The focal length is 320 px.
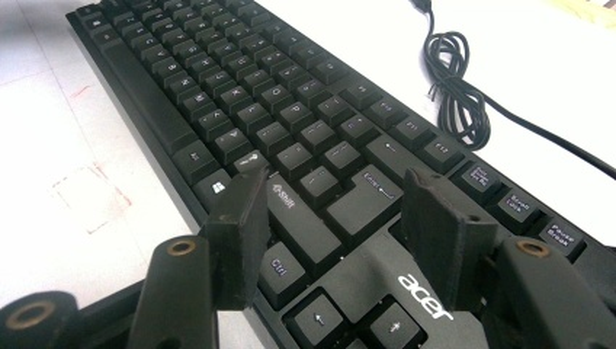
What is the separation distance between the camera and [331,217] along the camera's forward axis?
5.37 inches

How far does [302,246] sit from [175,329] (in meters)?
0.082

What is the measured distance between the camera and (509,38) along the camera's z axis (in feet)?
0.868

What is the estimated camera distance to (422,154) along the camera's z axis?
15.8cm

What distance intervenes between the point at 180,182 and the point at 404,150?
0.111 metres

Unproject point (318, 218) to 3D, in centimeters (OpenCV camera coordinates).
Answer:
(0.5, 1.9, 13.7)

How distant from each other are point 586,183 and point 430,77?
0.114 m

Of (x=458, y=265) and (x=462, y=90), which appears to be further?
(x=462, y=90)

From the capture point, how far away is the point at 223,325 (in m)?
0.130

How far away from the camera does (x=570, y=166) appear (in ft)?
0.599

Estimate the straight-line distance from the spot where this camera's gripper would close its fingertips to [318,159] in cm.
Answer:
4.7

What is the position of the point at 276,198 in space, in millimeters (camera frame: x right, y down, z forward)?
(-14, 11, 142)

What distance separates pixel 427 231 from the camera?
8.4cm

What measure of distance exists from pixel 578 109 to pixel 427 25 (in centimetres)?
13.0

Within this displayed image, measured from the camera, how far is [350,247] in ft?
0.436

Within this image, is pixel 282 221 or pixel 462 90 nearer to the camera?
pixel 282 221

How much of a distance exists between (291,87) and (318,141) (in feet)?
0.152

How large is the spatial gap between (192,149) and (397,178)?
102 mm

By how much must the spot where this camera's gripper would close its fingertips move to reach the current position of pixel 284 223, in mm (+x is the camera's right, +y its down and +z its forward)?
(-19, 15, 23)

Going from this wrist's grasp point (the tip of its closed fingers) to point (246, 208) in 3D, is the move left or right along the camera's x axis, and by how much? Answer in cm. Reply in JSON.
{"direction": "left", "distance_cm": 2.4}

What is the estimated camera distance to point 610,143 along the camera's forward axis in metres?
0.196

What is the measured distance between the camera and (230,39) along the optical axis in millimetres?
222

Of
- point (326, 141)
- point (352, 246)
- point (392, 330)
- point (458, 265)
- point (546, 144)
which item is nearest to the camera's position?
point (458, 265)

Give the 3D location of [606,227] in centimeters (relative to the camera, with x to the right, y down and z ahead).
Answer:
(15.3, 2.7, 16.0)

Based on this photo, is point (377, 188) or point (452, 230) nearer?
point (452, 230)

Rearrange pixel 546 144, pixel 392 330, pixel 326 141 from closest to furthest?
pixel 392 330, pixel 326 141, pixel 546 144

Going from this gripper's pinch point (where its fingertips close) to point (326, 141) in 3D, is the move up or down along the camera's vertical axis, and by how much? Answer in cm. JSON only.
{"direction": "up", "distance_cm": 2.3}
